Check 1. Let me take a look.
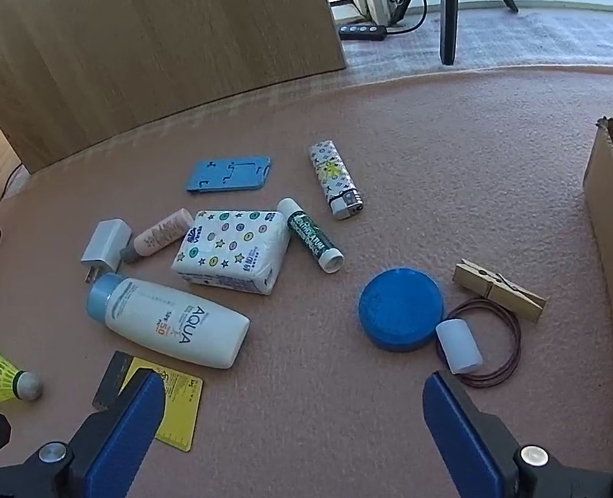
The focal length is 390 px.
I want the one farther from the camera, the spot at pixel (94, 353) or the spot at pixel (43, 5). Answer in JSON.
{"estimate": "spot at pixel (43, 5)"}

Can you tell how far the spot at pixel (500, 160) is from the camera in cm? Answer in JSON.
{"estimate_cm": 27.0}

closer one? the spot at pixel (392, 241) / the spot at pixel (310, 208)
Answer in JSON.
{"estimate": "spot at pixel (392, 241)"}

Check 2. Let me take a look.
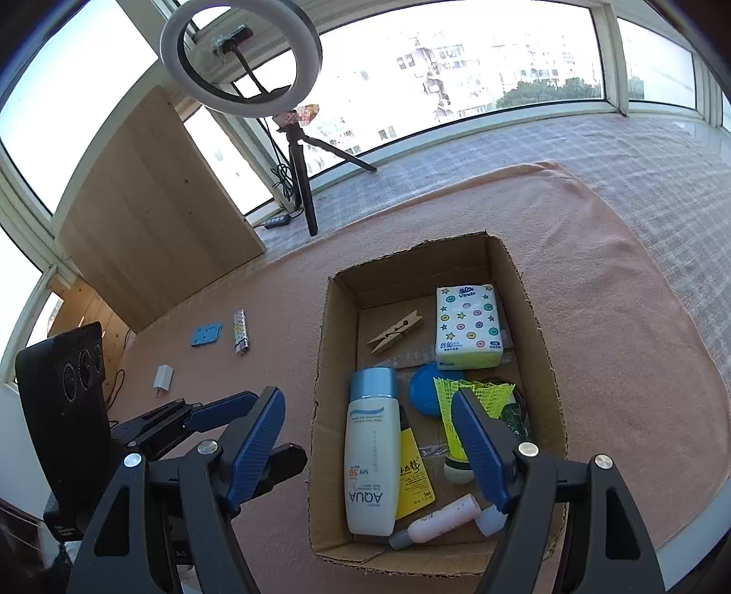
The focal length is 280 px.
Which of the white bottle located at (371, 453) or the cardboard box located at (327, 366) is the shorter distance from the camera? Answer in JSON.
{"estimate": "white bottle"}

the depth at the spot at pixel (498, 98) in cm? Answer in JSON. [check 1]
{"estimate_cm": 31.0}

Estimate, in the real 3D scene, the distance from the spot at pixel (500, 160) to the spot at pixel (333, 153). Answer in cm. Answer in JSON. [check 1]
{"estimate_cm": 13.4}

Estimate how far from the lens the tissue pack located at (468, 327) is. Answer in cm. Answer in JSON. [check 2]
{"estimate_cm": 21.7}

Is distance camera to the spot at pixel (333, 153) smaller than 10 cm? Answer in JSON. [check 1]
{"estimate": false}

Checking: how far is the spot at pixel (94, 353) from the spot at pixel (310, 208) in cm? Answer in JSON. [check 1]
{"estimate_cm": 21.3}

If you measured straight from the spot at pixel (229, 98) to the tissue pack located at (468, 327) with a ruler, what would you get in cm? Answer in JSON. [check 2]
{"estimate_cm": 48.2}

